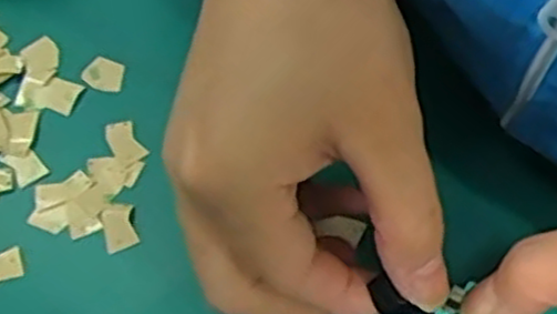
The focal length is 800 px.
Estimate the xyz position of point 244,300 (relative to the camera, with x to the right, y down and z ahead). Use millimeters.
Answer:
(-10, 44, 261)

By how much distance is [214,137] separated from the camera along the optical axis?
0.728 ft

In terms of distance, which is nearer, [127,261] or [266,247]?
[266,247]

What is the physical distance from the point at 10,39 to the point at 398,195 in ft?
0.670

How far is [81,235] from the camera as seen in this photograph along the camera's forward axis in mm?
317

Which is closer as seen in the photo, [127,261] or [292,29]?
[292,29]

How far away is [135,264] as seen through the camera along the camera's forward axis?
311 millimetres

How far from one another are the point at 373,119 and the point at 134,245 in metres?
0.127

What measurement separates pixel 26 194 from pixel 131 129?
0.045 m

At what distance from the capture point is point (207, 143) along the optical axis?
223 millimetres

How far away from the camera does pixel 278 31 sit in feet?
0.725

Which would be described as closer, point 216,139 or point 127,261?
point 216,139

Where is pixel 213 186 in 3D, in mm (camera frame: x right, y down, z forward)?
(-17, 8, 221)

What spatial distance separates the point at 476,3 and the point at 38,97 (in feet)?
0.652

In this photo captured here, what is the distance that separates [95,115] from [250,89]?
0.135 meters

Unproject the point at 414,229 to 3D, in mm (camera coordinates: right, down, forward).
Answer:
(40, 21, 233)

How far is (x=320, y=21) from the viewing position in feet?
0.722

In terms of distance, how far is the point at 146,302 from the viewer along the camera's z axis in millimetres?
306

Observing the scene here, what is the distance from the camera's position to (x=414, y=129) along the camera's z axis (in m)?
0.227

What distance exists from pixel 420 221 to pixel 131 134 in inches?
5.68

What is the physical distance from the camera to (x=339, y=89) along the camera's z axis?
21.9 cm
